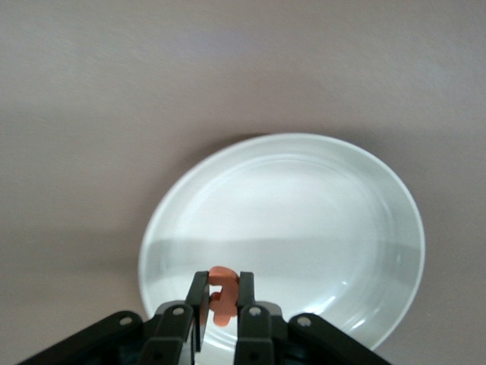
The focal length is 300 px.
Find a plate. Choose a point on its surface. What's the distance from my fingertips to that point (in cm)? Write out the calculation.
Where the fingertips would meet: pixel (225, 290), depth ≈ 16.4 cm
Plate: pixel (304, 211), depth ≈ 21.2 cm
Forward = object depth - fingertip depth = 21.2 - 16.4 = 4.8 cm
Right of the fingertips ≈ 5.4 cm
Down from the fingertips ≈ -4.0 cm
Straight-line distance = √(forward² + right² + down²) = √(4.8² + 5.4² + (-4.0)²) = 8.3 cm
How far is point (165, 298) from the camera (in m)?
0.21
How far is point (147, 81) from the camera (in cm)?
18.5
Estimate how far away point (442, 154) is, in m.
0.21
